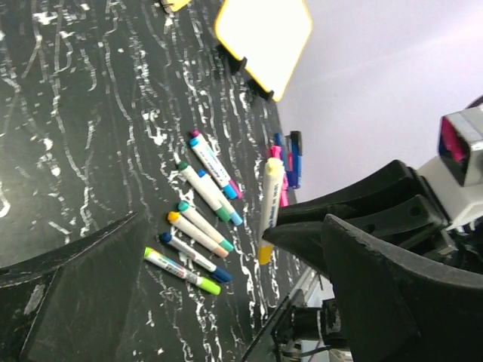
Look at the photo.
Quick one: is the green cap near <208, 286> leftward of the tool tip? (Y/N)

Y

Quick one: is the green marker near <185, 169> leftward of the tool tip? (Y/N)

Y

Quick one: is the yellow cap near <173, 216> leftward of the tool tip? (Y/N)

Y

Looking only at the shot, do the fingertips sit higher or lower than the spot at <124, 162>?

lower

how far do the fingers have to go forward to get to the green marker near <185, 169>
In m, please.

0.170 meters

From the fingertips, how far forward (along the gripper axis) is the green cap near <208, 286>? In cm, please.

5.5 centimeters

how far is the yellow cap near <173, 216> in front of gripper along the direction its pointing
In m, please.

0.103 meters

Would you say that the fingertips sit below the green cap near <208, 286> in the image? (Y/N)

N

